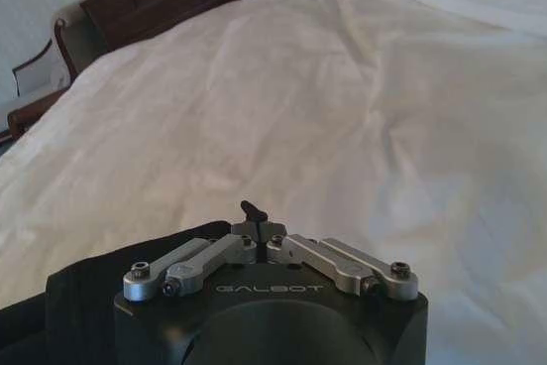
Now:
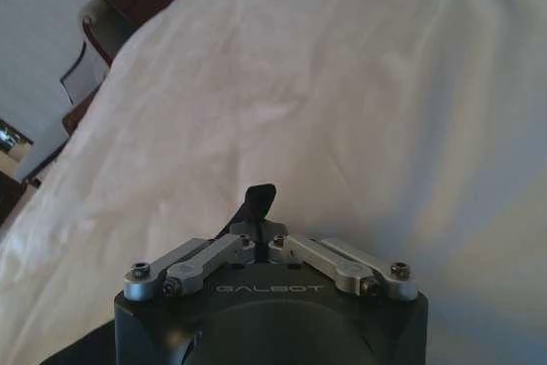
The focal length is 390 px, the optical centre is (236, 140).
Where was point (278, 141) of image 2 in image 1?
[217, 208]
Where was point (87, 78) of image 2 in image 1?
[42, 76]
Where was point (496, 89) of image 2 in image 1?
[367, 219]
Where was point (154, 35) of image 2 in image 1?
[127, 65]
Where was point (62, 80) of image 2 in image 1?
[15, 71]
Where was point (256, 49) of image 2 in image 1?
[217, 120]
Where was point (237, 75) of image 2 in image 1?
[196, 138]
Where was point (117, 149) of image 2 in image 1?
[71, 170]
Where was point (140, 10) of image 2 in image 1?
[115, 28]
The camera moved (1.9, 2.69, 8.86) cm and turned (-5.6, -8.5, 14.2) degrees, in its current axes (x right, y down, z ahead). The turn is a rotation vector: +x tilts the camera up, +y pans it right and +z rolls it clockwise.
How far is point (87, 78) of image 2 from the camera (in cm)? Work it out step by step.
In image 1: (42, 76)
Lens distortion: small
Without the rotation = (42, 76) rotated by (5.6, 8.5, -14.2) degrees = (93, 82)
Shift in x = 93 - 87 = 6 px, too small to triangulate
Depth: about 377.0 cm
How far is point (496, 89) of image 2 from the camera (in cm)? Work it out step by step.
In image 1: (367, 219)
Lens distortion: small
Without the rotation = (367, 219) rotated by (5.6, 8.5, -14.2) degrees = (445, 141)
Shift in y = 141 - 89 = 52 px
Pixels from centre = 141 - 140 = 1 px
Depth = (focal length * move down - pixels from centre * move ahead) / shift = (390 * 2.69 - 1 * 8.86) / 52 = (1049.1 - 8.86) / 52 = 1040.24 / 52 = 20.0 cm
